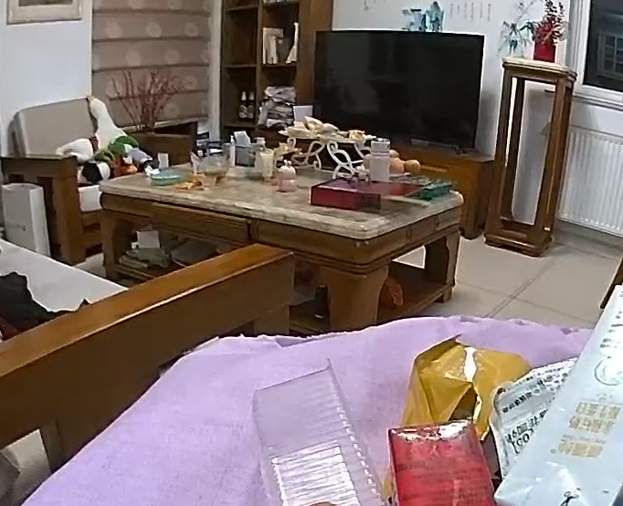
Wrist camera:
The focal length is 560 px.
Relative to the camera, the spot at (247, 272) sits at a depth of 3 feet.
In the depth comparison of the spot at (518, 205) and the spot at (383, 268), the closer one is the spot at (383, 268).
The distance from the camera to the spot at (89, 128) is 11 feet.
A straight line from the spot at (247, 272) to the spot at (383, 268) would be 3 feet long.
